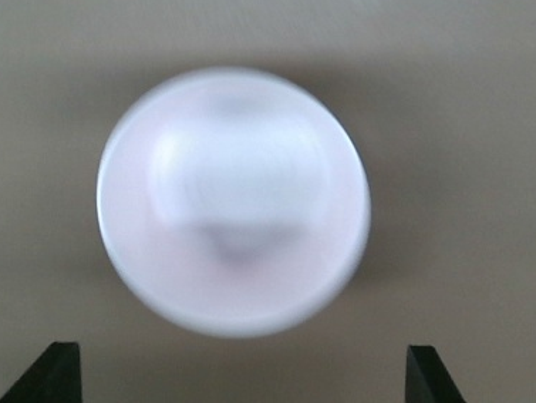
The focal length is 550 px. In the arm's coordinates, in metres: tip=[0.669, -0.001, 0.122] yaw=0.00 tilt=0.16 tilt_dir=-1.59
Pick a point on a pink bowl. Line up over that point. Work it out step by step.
Pink bowl: pixel (233, 201)
Going straight down, the gripper lands at: (260, 211)
Offset right in the image ≈ -0.013 m
Offset up in the image ≈ 0.006 m
Image right, in the arm's axes = (cos(yaw), sin(yaw)) = (cos(0.00), sin(0.00)) = (1.000, 0.000)
Image up, in the arm's axes = (-sin(yaw), cos(yaw)) = (0.000, 1.000)
Move = offset right * image right + offset up * image up = -0.013 * (1.000, 0.000) + 0.006 * (0.000, 1.000) = (-0.013, 0.006) m
Target = tip + move = (0.669, -0.001) + (-0.013, 0.006) = (0.656, 0.005) m
Distance to move = sqrt((-0.013)^2 + 0.006^2) = 0.014 m
Already lined up (within 0.02 m)? 0.014 < 0.02, so yes
